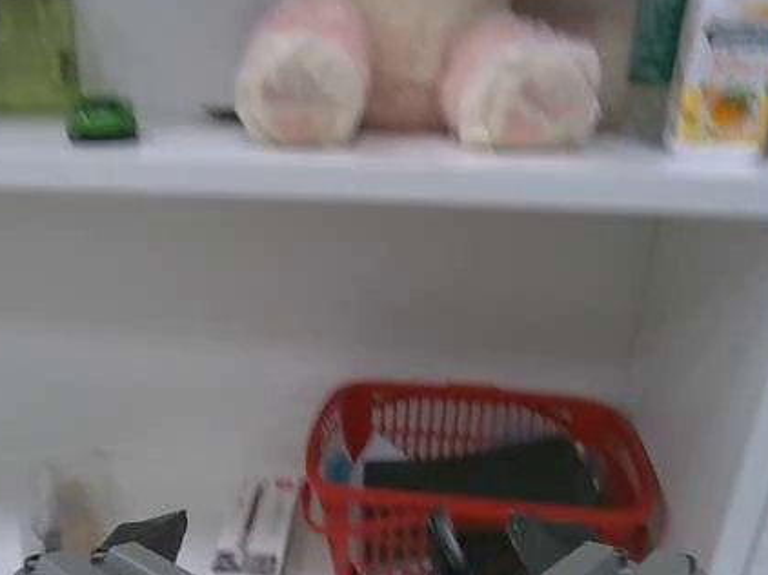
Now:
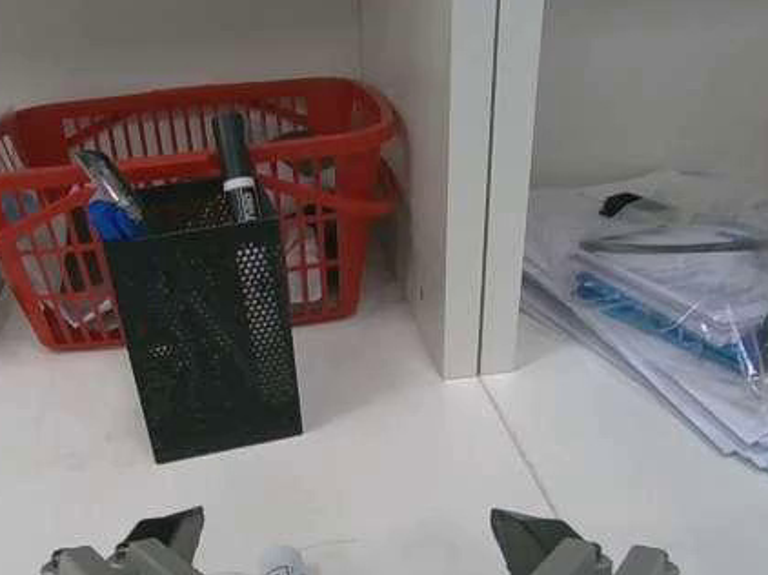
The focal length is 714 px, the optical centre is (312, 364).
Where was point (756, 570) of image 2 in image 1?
out of view
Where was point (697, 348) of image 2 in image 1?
out of view
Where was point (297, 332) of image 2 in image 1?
out of view
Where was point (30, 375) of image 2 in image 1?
out of view
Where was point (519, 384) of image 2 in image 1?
out of view
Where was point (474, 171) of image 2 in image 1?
out of view
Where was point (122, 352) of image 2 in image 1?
out of view
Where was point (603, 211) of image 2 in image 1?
out of view
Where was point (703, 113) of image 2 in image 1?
out of view
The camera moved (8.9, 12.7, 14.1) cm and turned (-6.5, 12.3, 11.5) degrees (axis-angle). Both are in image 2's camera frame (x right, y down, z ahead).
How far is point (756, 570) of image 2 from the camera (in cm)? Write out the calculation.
In image 1: out of view, so can't triangulate
Depth by eye: about 25.5 cm
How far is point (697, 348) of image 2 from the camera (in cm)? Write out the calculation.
In image 1: out of view, so can't triangulate
Depth by eye: about 33.9 cm
